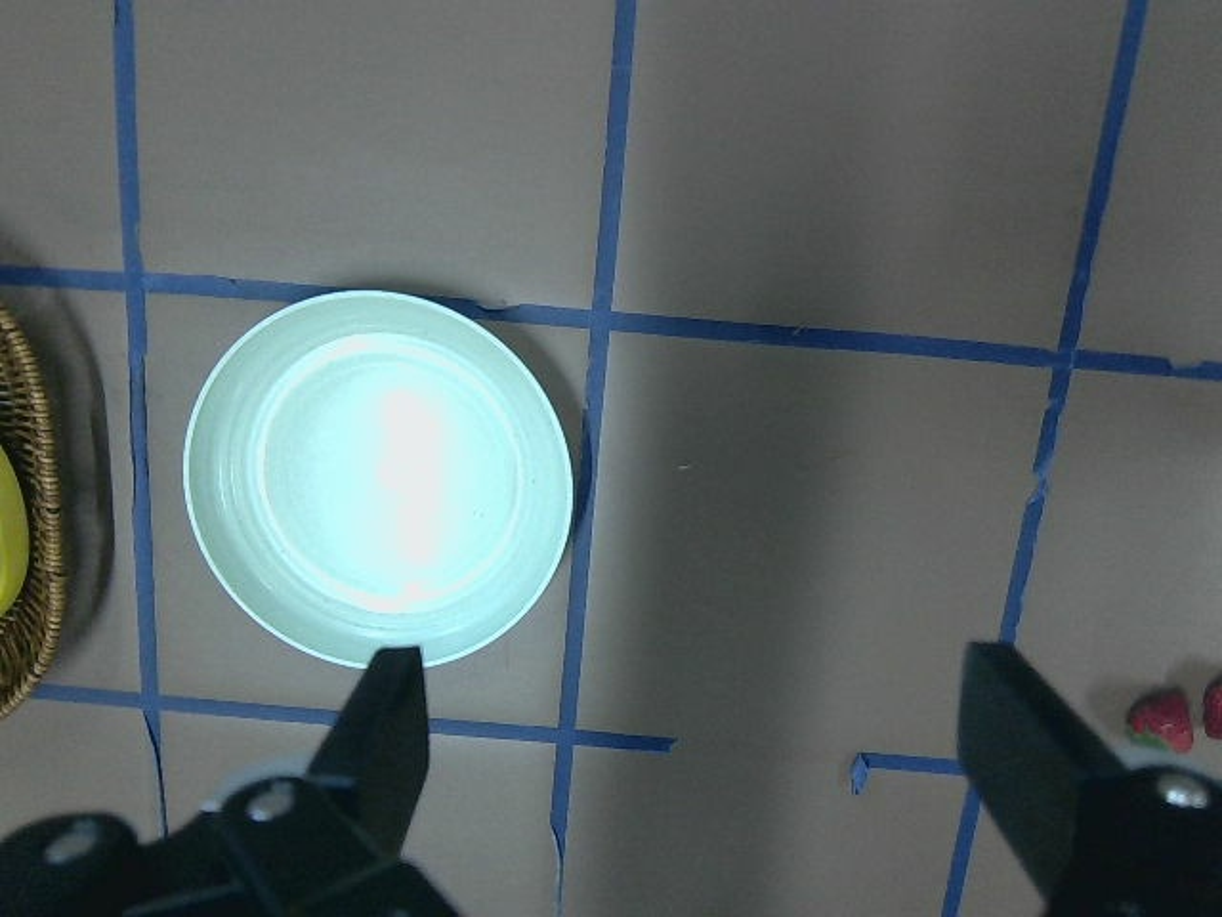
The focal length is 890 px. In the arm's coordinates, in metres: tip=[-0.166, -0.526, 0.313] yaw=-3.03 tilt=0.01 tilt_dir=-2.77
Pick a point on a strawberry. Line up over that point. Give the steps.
Strawberry: pixel (1159, 721)
Where the gripper would land: (657, 408)
Error right in the picture: about 0.273 m
Error up in the picture: about -0.176 m
Picture right, in the arm's axes = (cos(yaw), sin(yaw)) = (cos(-3.03), sin(-3.03)) = (-0.994, -0.111)
Picture up, in the arm's axes = (-sin(yaw), cos(yaw)) = (0.111, -0.994)
Move = error right * picture right + error up * picture up = 0.273 * (-0.994, -0.111) + (-0.176) * (0.111, -0.994) = (-0.291, 0.145) m
New position = tip + move = (-0.166, -0.526) + (-0.291, 0.145) = (-0.457, -0.381) m
Length of the move = sqrt((-0.291)^2 + 0.145^2) = 0.325 m
Already lined up (within 0.02 m)? 0.325 >= 0.02, so no
